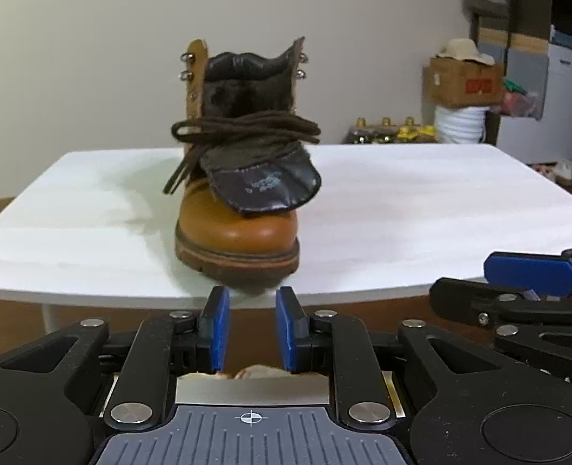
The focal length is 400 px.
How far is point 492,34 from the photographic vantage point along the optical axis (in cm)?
205.8

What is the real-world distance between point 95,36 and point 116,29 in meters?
0.105

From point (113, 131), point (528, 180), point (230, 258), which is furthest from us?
point (113, 131)

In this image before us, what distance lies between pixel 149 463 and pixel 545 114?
272.8 cm

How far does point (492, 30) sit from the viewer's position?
204.8 cm

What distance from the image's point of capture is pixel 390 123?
82.47 inches

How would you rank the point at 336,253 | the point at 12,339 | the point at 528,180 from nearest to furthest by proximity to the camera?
the point at 336,253, the point at 528,180, the point at 12,339

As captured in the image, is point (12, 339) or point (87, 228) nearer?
point (87, 228)

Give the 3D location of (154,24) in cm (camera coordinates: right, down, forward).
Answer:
(-58.6, -94.2, 159.3)

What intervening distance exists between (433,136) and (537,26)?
1061 millimetres

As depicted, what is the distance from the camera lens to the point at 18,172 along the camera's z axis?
67.41 inches

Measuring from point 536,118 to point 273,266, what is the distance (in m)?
2.462

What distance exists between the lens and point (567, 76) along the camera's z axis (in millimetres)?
1997

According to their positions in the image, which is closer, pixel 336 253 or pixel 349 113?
pixel 336 253

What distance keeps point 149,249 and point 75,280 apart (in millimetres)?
84

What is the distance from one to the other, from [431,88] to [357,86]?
1.427 ft

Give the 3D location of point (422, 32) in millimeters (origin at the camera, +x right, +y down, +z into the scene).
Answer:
(785, -1088, 1959)

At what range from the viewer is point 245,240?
306 mm

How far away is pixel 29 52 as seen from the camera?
4.811 ft

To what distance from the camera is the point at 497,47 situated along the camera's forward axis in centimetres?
210.0

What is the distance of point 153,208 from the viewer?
0.468 meters

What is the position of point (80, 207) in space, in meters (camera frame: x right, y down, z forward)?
(-0.255, -0.028, 0.457)

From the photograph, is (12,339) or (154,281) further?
(12,339)
